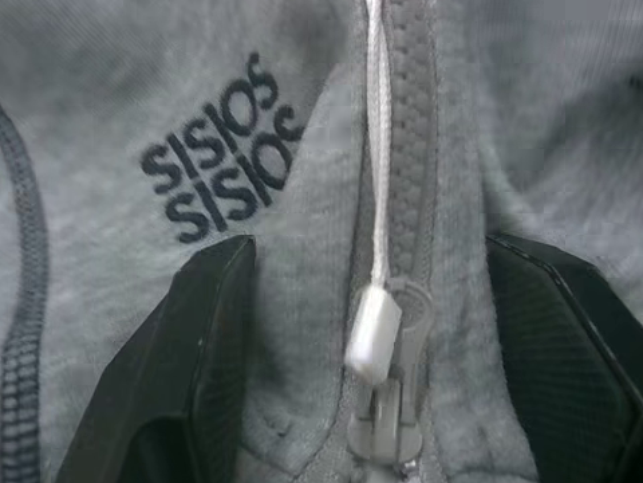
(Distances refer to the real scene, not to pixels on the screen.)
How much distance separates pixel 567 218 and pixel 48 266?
102 mm

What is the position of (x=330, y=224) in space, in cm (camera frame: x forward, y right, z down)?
(8.8, 0.1, -0.3)

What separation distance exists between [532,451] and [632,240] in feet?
0.155

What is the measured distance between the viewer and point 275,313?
0.302ft

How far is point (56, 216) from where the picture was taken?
10.9cm

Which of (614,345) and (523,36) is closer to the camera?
(614,345)

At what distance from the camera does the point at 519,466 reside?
0.080 meters

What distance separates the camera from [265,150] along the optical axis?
0.350 ft

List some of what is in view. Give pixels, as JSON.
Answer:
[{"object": "white cord", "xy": [378, 67]}]

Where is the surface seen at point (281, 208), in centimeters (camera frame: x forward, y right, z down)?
(9.7, -0.7, -0.6)

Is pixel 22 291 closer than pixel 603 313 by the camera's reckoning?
No

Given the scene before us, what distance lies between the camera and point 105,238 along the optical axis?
0.107m

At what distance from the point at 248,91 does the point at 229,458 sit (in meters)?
0.069

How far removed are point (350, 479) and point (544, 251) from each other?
4.6cm

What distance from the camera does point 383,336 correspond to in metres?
0.078

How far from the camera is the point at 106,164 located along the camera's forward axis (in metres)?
0.112

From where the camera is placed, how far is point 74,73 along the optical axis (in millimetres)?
111
